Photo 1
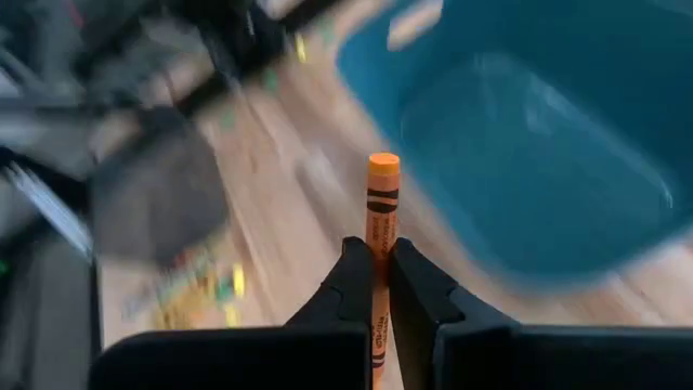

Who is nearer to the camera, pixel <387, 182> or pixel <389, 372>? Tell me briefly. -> Should be pixel <387, 182>.
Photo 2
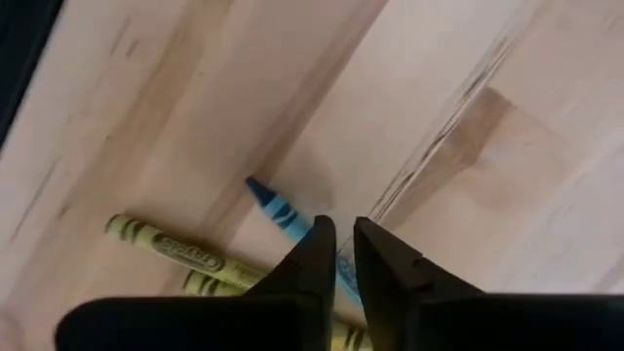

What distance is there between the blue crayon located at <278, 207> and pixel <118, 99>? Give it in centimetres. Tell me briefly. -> Roughly 7.4cm in a straight line.
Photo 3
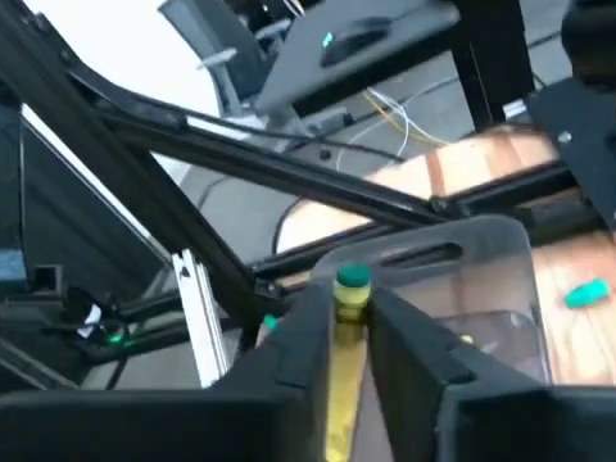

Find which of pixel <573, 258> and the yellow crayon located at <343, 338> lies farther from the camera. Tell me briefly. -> Probably pixel <573, 258>.
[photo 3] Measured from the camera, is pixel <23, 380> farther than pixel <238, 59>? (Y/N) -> N.
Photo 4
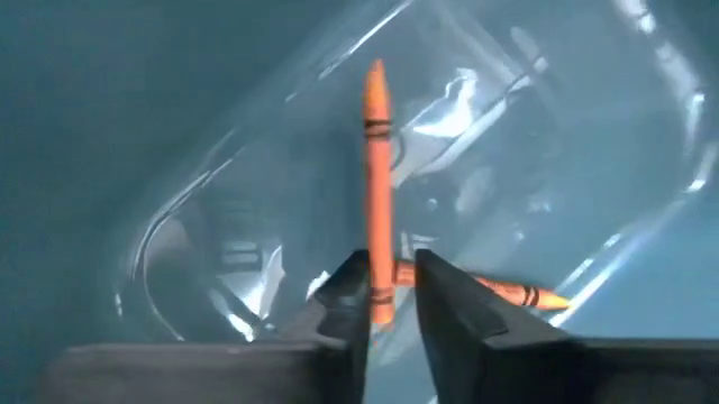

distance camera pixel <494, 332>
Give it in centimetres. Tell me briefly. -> The camera is 6.0cm from pixel <494, 332>.
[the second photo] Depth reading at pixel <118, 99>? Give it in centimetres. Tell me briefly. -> Its depth is about 12.0cm.
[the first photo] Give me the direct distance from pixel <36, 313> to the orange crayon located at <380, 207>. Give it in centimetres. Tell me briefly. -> Estimated: 66.4cm.
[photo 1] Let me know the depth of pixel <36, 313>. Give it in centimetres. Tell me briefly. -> Estimated at 51.7cm.
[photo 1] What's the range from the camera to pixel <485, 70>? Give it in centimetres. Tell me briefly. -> It's 38.2cm away.
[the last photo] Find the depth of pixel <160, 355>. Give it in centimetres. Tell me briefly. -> About 3.5cm from the camera.
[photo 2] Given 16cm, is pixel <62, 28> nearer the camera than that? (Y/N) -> Y.
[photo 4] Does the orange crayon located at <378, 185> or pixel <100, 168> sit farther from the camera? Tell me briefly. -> The more distant is pixel <100, 168>.
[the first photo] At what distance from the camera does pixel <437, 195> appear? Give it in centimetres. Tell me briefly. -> I'd say 34.3cm.
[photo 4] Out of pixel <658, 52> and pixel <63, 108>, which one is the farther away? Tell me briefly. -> Farther: pixel <658, 52>
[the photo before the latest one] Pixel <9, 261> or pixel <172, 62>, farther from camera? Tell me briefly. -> The more distant is pixel <172, 62>.
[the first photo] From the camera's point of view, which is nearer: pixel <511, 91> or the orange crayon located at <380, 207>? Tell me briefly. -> It's the orange crayon located at <380, 207>.
